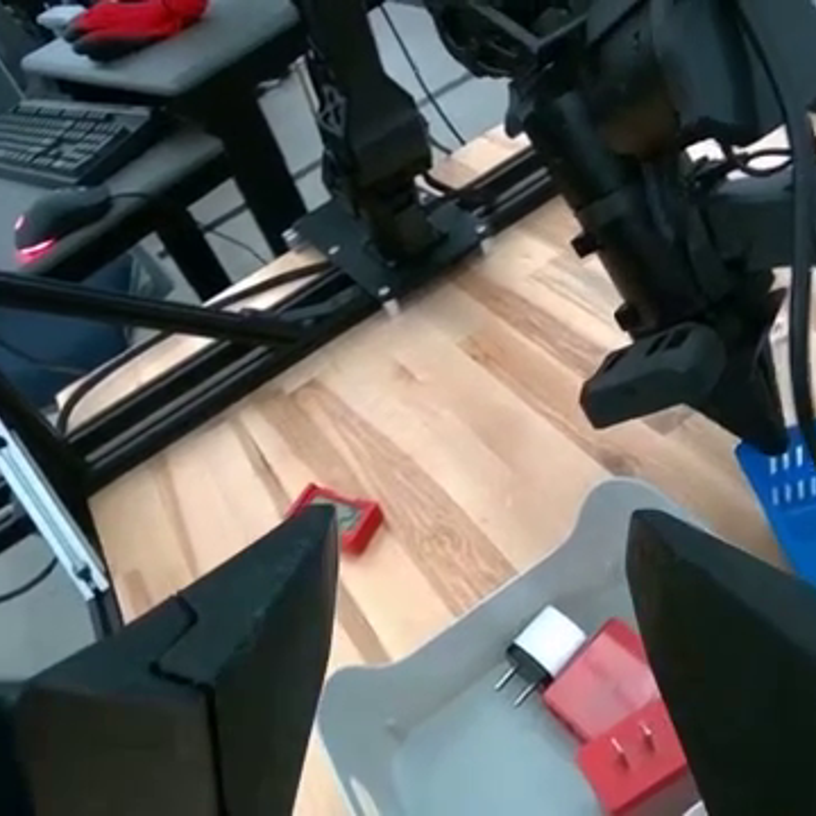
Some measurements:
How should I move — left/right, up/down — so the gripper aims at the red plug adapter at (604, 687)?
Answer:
right by 8.0 centimeters; down by 19.1 centimeters
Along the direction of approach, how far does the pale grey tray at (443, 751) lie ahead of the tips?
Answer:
19.7 centimeters
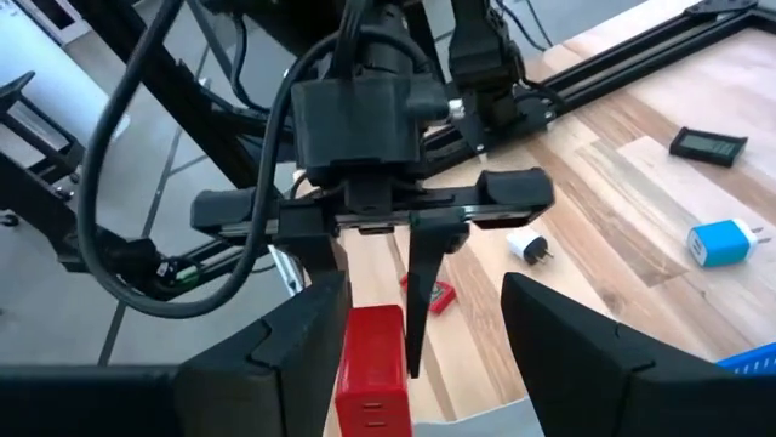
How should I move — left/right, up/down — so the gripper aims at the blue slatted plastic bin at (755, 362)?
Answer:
right by 25.0 centimeters; down by 13.5 centimeters
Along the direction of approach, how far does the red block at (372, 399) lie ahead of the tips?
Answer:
1.5 centimeters
